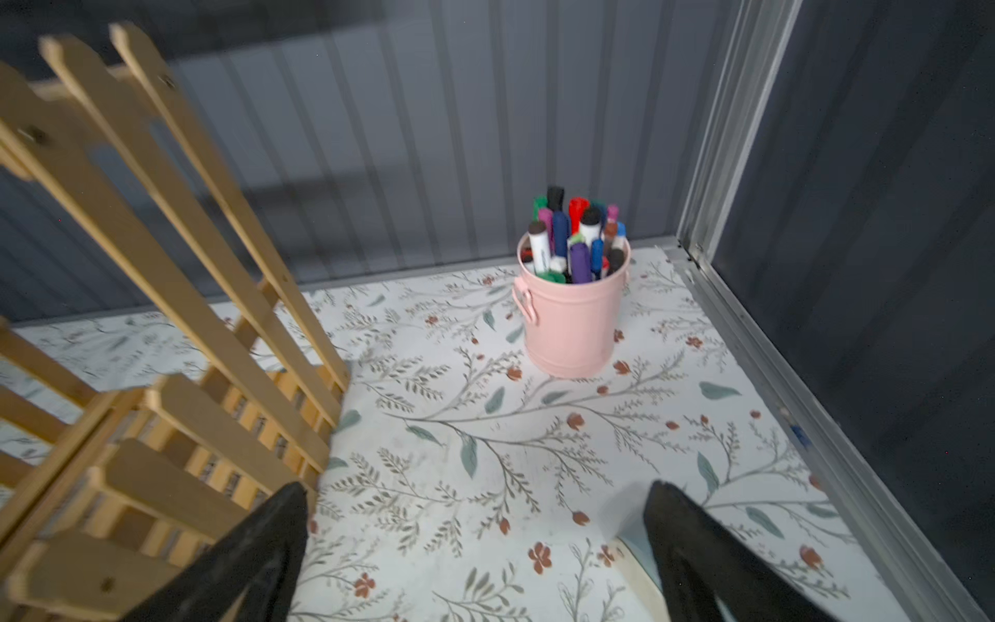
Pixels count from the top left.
the wooden rack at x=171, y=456 left/right of gripper = left
the wooden rack distance from viewpoint (cm) = 18.4
